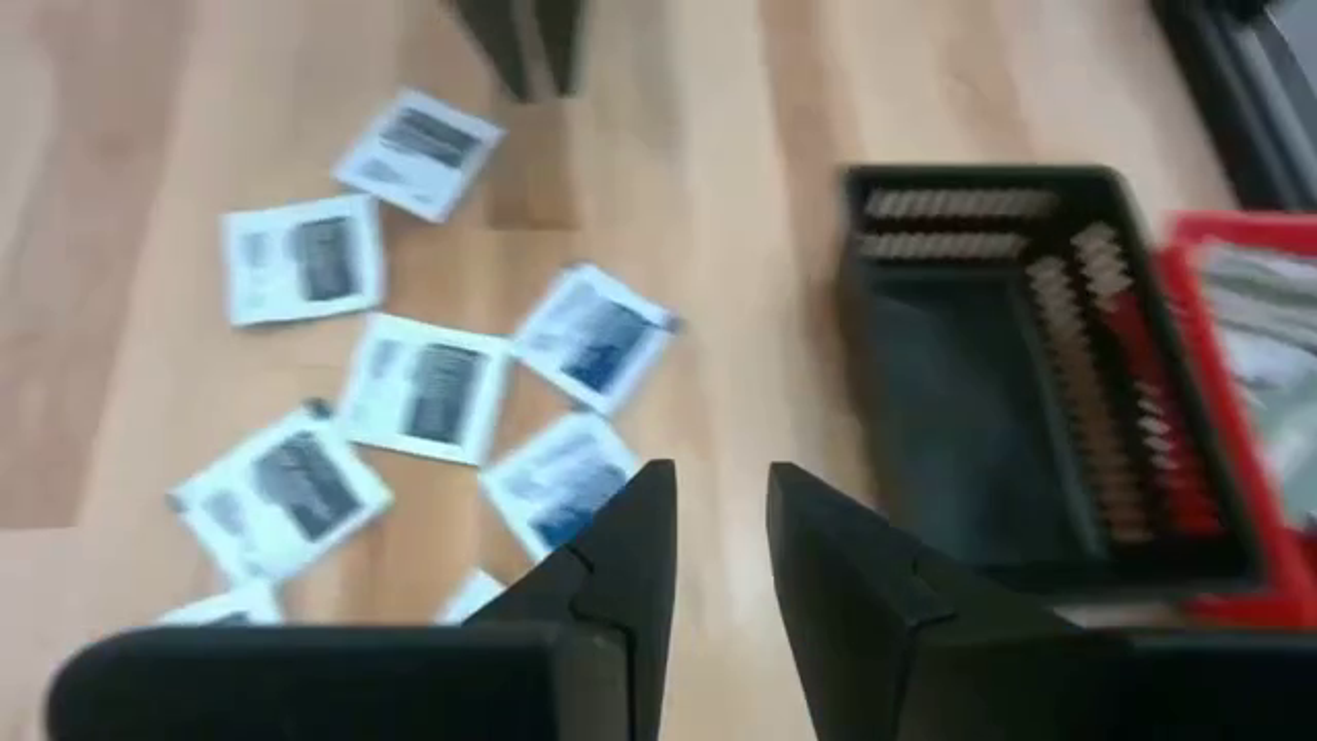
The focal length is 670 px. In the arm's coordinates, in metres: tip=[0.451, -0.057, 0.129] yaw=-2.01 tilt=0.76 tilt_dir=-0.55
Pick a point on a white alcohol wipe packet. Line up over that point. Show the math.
White alcohol wipe packet: pixel (418, 155)
Where the gripper would land: (653, 576)
Error right in the picture ≈ -0.104 m
Error up in the picture ≈ 0.172 m
Picture right, in the arm's axes = (cos(yaw), sin(yaw)) = (cos(-2.01), sin(-2.01)) = (-0.425, -0.905)
Picture up, in the arm's axes = (-sin(yaw), cos(yaw)) = (0.905, -0.425)
Move = error right × picture right + error up × picture up = -0.104 × (-0.425, -0.905) + 0.172 × (0.905, -0.425) = (0.200, 0.021) m
Target = tip + move = (0.451, -0.057) + (0.200, 0.021) = (0.651, -0.036) m
Length of the move = √(0.200² + 0.021²) = 0.201 m
Already lined up (within 0.02 m)? 0.201 ≥ 0.02, so no
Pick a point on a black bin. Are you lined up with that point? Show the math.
Black bin: pixel (1054, 474)
Where the gripper would land: (653, 576)
Error right in the picture ≈ 0.157 m
Error up in the picture ≈ 0.040 m
Picture right, in the arm's axes = (cos(yaw), sin(yaw)) = (cos(-2.01), sin(-2.01)) = (-0.425, -0.905)
Picture up, in the arm's axes = (-sin(yaw), cos(yaw)) = (0.905, -0.425)
Move = error right × picture right + error up × picture up = 0.157 × (-0.425, -0.905) + 0.040 × (0.905, -0.425) = (-0.031, -0.159) m
Target = tip + move = (0.451, -0.057) + (-0.031, -0.159) = (0.420, -0.216) m
Length of the move = √((-0.031)² + (-0.159)²) = 0.162 m
Lined up (within 0.02 m)? 0.162 ≥ 0.02, so no
